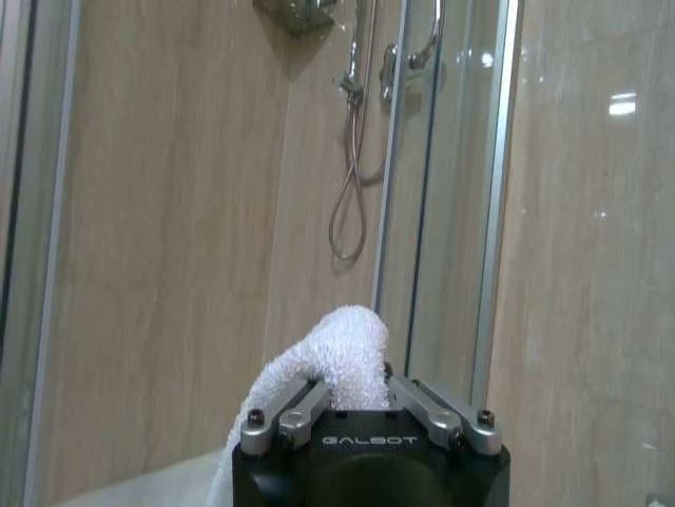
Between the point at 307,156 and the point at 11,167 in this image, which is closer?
the point at 11,167

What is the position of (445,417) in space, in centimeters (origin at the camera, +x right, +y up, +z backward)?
(4.1, -4.7, -13.5)

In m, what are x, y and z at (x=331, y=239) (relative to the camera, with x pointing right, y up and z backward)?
(-0.041, 0.054, -1.235)

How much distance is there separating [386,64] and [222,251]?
0.743m

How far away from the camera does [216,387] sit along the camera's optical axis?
4.035ft

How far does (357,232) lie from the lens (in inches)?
46.20

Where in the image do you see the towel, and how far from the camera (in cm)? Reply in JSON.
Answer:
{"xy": [335, 353], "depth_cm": 17.1}

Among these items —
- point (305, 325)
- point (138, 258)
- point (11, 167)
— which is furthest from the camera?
point (305, 325)

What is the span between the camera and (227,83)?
3.970ft

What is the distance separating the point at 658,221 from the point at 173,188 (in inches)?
49.18

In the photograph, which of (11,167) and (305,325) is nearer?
(11,167)

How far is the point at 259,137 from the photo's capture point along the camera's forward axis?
4.340 ft

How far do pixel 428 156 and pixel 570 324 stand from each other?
487mm

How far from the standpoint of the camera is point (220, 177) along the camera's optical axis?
47.42 inches

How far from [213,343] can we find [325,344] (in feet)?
3.776

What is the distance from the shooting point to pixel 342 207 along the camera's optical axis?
121.9 cm

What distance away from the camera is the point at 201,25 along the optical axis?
1131 millimetres

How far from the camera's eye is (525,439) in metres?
0.812
